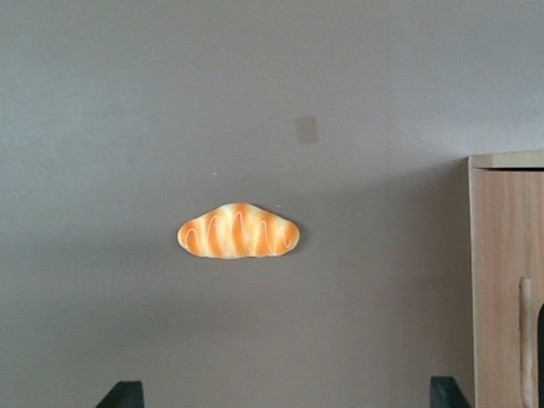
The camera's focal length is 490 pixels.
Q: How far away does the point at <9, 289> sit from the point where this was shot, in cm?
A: The point at <9, 289> sits about 61.2 centimetres away.
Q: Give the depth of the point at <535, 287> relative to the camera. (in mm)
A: Approximately 375 millimetres.
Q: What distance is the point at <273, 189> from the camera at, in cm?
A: It's roughly 56.8 centimetres from the lens.
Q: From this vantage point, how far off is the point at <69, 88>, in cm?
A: It's about 58.5 centimetres away.
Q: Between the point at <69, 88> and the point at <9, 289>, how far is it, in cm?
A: Just about 25.1 centimetres.
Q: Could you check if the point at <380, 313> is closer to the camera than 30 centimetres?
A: No
